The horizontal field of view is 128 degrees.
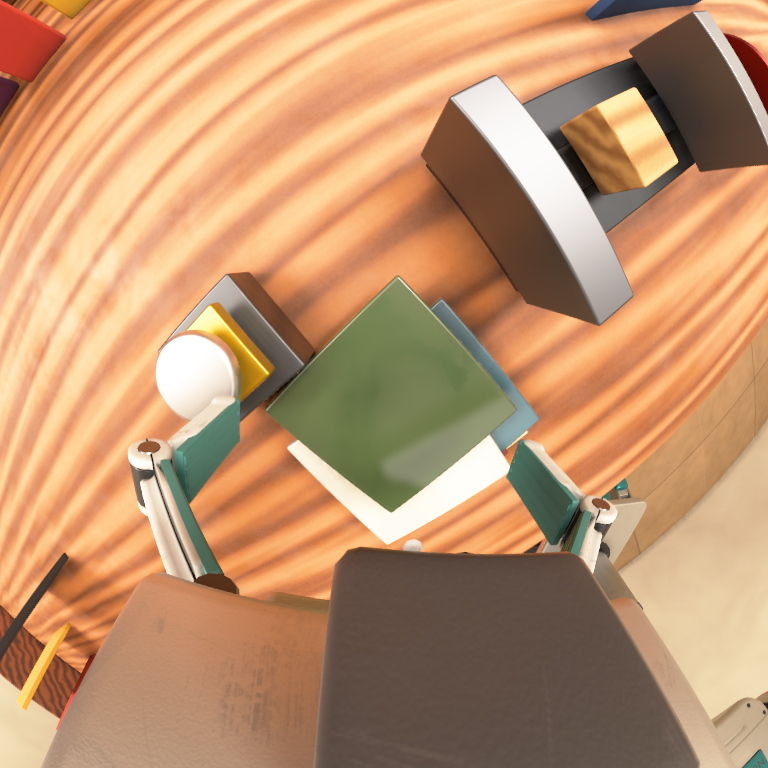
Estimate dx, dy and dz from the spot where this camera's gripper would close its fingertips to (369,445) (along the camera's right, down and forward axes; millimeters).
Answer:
(-9, 15, 73)

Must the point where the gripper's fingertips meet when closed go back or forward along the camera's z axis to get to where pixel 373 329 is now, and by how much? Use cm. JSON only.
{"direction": "forward", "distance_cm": 4.6}

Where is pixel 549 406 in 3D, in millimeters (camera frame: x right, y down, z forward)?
(148, 20, 285)

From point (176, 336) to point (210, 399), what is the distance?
0.039m

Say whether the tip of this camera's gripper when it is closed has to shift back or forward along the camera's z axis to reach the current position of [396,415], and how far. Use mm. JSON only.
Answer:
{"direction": "forward", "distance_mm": 66}

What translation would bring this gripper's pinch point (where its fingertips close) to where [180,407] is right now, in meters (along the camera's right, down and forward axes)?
(-0.113, -0.016, 0.001)

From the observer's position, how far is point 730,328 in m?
0.267

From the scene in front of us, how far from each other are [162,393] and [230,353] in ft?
0.163

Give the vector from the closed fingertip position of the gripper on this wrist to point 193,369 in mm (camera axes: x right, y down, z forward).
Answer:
(-100, -37, -6)

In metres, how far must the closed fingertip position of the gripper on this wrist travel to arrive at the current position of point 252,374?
0.085

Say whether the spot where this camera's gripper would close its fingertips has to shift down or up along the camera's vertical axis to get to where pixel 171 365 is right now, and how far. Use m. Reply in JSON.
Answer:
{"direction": "up", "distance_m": 0.039}

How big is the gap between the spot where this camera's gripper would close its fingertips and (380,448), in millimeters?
76

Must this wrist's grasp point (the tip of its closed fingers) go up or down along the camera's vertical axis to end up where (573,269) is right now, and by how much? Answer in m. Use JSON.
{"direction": "up", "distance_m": 0.082}

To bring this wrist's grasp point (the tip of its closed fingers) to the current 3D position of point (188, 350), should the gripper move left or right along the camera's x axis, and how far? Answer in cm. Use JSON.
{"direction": "left", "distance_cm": 10.1}

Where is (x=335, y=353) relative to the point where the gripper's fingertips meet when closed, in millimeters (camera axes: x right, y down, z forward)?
(-29, -49, 50)

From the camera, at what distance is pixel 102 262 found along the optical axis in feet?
0.724

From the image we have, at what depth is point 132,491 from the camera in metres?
0.299

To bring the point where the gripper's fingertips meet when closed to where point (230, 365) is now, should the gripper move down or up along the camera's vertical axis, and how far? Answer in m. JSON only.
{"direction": "up", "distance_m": 0.039}

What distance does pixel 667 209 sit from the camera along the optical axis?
224mm
